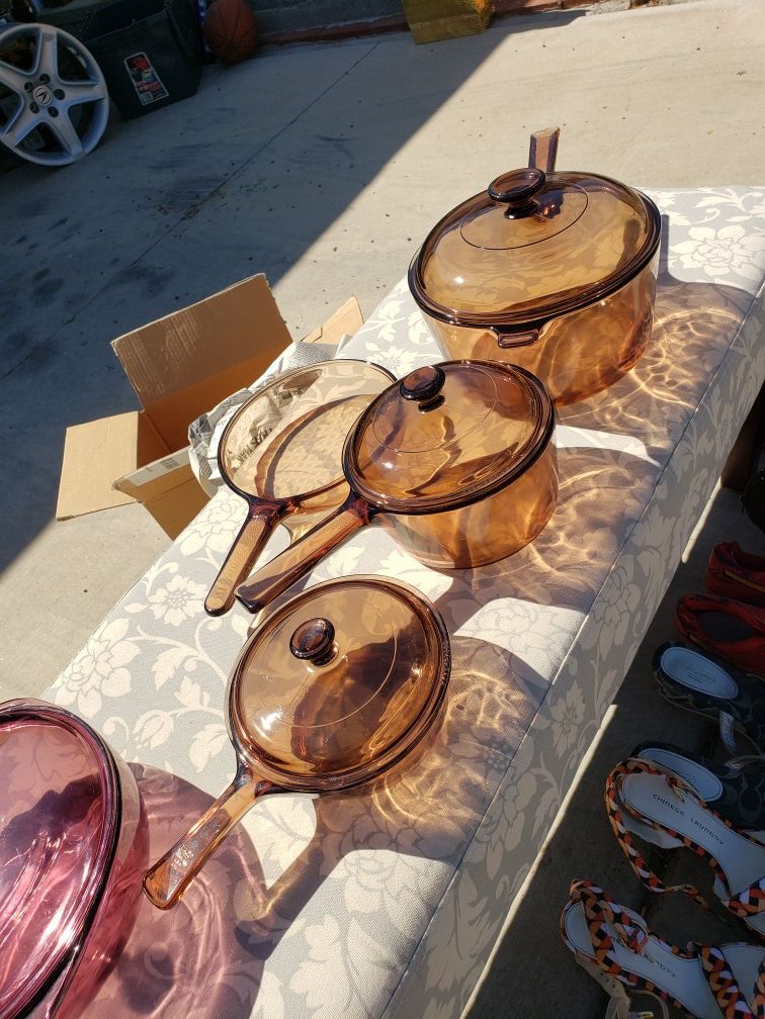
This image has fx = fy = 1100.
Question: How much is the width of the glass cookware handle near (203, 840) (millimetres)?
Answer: ~23 millimetres

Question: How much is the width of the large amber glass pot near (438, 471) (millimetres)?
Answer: ~161 millimetres

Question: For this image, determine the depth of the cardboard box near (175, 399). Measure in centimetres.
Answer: ~167.3 centimetres

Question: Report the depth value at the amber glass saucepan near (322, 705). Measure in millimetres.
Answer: ~814 millimetres

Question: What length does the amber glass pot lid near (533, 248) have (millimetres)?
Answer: ~226 millimetres

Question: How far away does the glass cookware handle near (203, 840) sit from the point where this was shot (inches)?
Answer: ~30.3 inches

